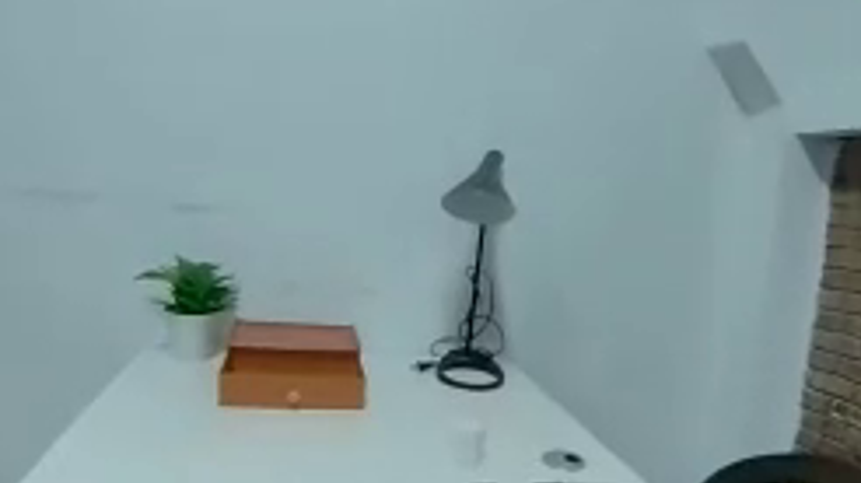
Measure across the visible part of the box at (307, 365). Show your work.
Actual size ≈ 26.3 cm
Edge pixels: (222, 365), (362, 365)
Apparent size = 362 - 222 = 140 px
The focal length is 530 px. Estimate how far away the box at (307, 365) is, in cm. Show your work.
Depth = focal length × actual size / apparent size = 530 × 26.3 / 140 = 99.6 cm
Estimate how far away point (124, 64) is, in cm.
94.5
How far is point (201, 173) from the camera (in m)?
1.021
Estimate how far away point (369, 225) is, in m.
1.155
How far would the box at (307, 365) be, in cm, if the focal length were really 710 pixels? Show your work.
Depth = focal length × actual size / apparent size = 710 × 26.3 / 140 = 133.4 cm
